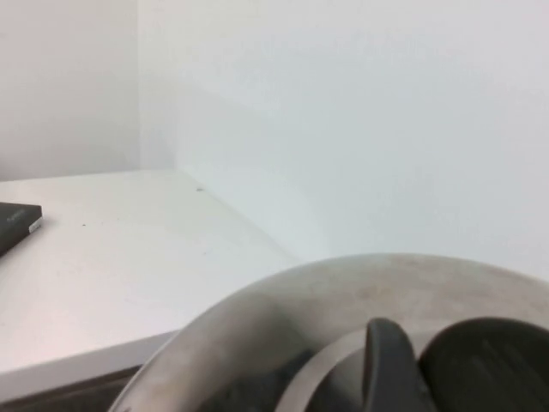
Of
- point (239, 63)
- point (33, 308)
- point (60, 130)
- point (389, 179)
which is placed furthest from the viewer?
point (60, 130)

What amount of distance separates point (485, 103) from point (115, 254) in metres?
0.570

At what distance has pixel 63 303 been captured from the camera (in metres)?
0.662

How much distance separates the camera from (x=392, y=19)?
505 millimetres

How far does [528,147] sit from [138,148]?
0.993 metres

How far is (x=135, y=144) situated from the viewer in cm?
123.7

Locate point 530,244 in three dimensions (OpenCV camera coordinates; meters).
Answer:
(0.205, 0.021, 0.418)

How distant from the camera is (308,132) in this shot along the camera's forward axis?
66.3 cm

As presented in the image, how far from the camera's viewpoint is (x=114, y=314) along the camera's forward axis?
0.646 m

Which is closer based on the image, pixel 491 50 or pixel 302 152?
pixel 491 50

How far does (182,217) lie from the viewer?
94.1 centimetres

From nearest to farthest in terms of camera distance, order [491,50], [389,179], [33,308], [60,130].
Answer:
[491,50], [389,179], [33,308], [60,130]

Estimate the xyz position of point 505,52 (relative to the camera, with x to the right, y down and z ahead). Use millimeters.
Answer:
(180, -127, 405)

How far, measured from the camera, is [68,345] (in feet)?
1.928

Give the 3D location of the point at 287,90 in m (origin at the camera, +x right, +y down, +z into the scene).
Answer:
(0.020, -0.167, 0.688)

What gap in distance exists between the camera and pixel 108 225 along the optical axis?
89.2 centimetres

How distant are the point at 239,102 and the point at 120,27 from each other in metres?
0.473

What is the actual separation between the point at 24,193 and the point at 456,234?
0.844 meters

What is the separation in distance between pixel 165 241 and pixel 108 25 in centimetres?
54.1

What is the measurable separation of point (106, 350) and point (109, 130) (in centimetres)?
71.7

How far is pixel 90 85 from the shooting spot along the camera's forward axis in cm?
112.9

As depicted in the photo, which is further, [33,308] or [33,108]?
[33,108]

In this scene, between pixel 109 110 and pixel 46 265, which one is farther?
pixel 109 110
